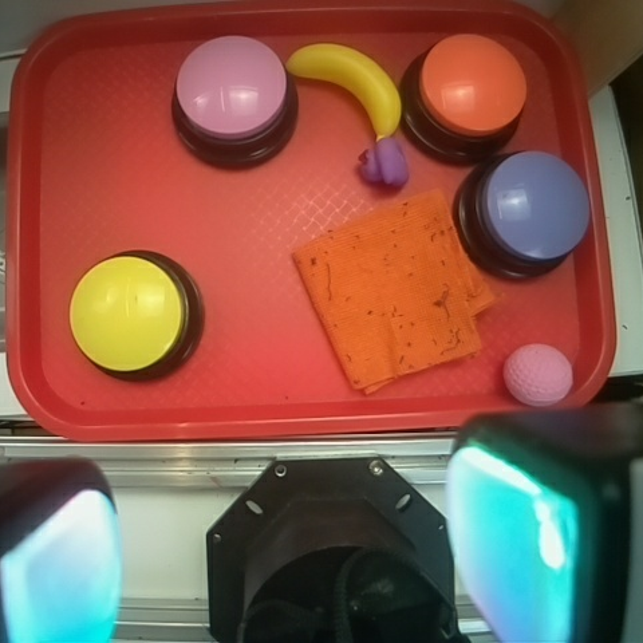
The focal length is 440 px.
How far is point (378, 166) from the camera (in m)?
0.289
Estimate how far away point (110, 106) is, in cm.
31.3
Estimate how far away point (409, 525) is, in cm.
26.7
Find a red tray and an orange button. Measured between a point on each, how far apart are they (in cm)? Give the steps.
Red tray: at (95, 188), depth ≈ 30.9 cm
Orange button: at (464, 91), depth ≈ 27.9 cm
Offset across the image ≈ 25.7 cm
Depth offset = 30.9 - 27.9 = 3.0 cm
Total distance = sqrt(offset across the image^2 + depth offset^2) = sqrt(25.7^2 + 3.0^2) = 25.9 cm
